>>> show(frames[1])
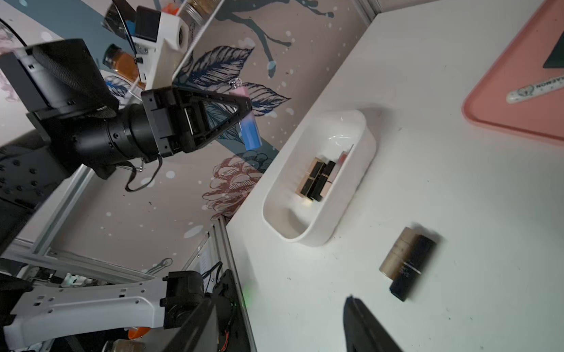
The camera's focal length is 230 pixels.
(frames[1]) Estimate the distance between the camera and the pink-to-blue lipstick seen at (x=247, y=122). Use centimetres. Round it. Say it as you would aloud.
twenty-eight centimetres

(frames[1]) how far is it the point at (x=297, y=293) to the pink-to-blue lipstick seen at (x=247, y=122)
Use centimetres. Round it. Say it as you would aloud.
twenty-eight centimetres

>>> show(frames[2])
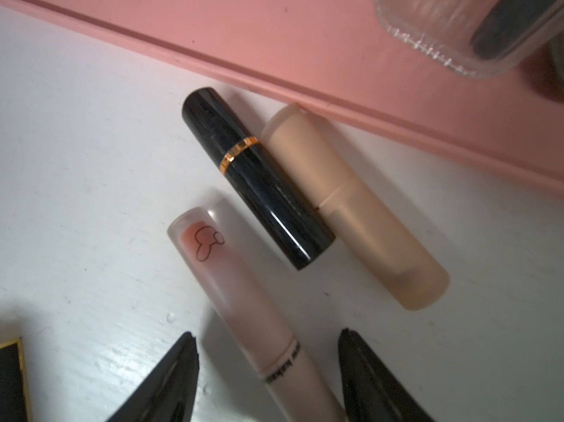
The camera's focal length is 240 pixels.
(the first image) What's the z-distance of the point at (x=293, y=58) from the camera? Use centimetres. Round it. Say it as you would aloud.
sixty-five centimetres

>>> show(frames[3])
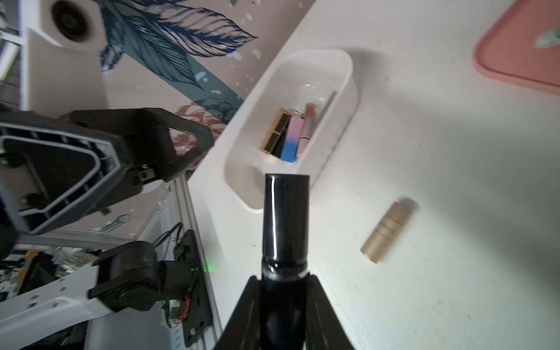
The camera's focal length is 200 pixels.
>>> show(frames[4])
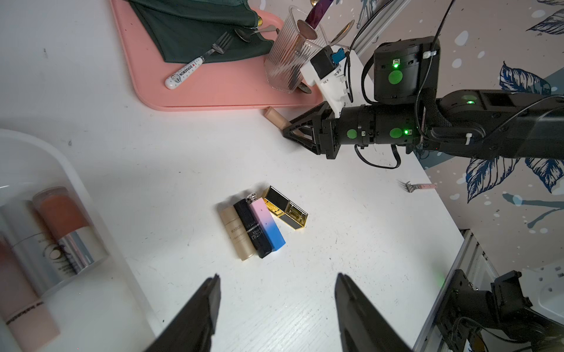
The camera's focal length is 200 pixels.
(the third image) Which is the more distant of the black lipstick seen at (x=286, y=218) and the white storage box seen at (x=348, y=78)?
the white storage box

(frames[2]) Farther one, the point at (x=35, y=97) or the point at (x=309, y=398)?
the point at (x=35, y=97)

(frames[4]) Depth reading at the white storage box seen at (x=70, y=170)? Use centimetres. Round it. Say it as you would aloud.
fifteen centimetres

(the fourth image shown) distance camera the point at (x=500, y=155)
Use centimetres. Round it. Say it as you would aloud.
twenty-three centimetres

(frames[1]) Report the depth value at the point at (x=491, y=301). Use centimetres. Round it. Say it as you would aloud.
twenty-two centimetres

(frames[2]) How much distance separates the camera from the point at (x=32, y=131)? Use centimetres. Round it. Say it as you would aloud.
eleven centimetres

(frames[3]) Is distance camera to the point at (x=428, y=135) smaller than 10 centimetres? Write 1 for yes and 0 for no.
0

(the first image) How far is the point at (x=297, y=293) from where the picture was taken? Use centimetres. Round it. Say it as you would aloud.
thirty-nine centimetres

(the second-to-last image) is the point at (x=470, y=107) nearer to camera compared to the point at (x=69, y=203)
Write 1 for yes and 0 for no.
0

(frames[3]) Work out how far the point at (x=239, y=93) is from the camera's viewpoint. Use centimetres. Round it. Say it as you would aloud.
fifty-seven centimetres

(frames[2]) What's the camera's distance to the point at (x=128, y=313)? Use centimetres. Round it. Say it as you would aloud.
ten centimetres

